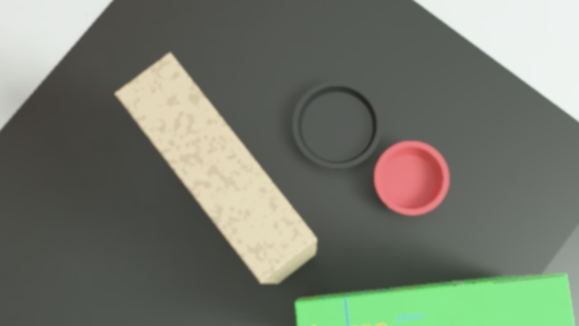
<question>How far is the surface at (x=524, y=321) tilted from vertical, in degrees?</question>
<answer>90°</answer>
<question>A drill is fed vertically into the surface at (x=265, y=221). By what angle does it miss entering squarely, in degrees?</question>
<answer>0°</answer>
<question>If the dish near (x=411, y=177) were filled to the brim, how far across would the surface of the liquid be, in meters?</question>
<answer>0.050 meters</answer>
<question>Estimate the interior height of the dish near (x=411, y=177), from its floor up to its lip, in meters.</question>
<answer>0.015 meters</answer>
